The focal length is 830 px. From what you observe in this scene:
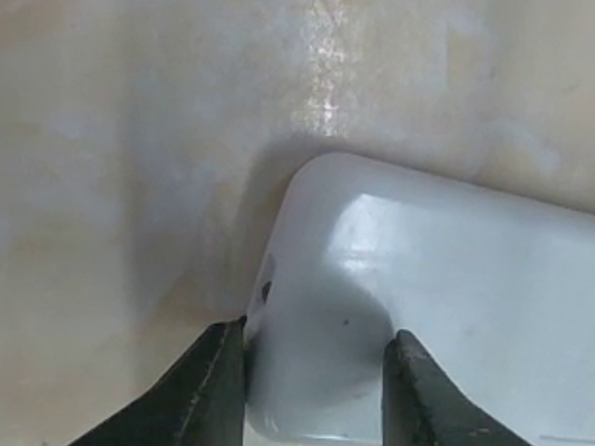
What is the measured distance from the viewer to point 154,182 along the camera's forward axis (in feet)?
0.467

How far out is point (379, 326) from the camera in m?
0.147

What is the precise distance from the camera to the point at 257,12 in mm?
139

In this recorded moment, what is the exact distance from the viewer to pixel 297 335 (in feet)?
0.469

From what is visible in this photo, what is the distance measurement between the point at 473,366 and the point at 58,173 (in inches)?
3.29

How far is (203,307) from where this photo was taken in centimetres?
15.3

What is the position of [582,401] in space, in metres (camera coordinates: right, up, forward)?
(0.059, -0.037, 0.170)

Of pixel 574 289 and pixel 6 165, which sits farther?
pixel 574 289

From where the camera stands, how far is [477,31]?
0.506ft

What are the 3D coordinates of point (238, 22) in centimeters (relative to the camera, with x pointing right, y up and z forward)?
(-1.0, 3.3, 13.8)

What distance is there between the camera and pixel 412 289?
14.7 cm

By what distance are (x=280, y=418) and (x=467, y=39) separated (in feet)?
0.254

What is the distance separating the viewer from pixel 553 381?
0.165 meters

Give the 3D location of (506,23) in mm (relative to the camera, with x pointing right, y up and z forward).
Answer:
(39, 37, 156)

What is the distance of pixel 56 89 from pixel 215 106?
0.086 ft

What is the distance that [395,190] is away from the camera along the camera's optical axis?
142 millimetres

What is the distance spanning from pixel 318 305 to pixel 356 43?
0.047 metres

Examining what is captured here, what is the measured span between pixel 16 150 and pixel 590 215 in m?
0.117
